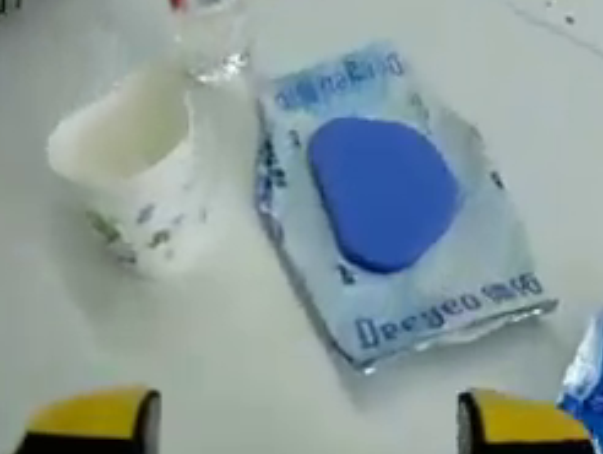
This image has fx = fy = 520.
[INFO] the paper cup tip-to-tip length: 93mm.
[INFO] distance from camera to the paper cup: 257mm.
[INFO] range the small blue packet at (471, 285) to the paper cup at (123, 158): 185mm.
